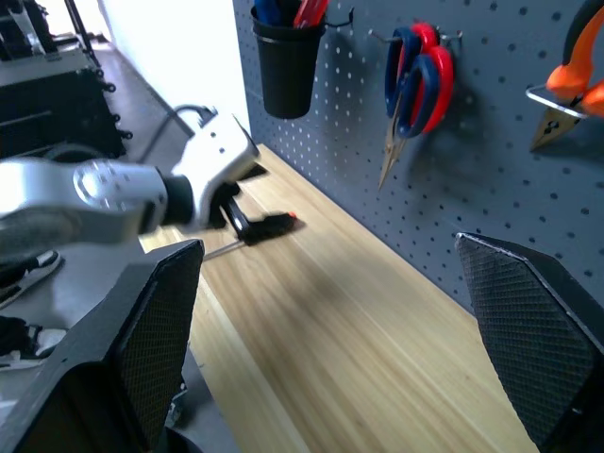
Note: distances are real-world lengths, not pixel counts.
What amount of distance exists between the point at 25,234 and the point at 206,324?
24.0 centimetres

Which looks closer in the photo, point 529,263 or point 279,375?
point 529,263

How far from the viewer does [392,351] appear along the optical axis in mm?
404

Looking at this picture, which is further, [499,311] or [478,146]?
[478,146]

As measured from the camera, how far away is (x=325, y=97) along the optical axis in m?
0.52

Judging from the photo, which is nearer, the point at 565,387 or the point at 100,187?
the point at 565,387

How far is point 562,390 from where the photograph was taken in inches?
2.53

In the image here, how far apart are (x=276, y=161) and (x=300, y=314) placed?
1.141 ft

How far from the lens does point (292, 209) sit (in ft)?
1.96

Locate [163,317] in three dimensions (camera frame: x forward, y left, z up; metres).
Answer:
(0.074, 0.027, -0.019)

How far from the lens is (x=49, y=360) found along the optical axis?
58mm

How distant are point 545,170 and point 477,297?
25.7cm

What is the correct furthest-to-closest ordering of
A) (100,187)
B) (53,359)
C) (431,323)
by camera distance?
1. (431,323)
2. (100,187)
3. (53,359)

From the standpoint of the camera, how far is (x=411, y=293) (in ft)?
1.50

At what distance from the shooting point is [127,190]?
292 millimetres

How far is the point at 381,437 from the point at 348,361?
0.263ft

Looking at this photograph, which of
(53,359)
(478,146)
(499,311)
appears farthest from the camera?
(478,146)

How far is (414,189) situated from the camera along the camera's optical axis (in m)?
0.45

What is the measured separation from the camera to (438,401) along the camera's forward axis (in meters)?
0.36

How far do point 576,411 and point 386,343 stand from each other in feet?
1.20

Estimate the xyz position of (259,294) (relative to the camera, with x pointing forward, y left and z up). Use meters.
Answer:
(0.476, 0.049, -0.090)

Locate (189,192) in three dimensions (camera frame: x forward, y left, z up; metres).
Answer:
(0.334, 0.097, 0.029)

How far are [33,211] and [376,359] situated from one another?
1.117 ft
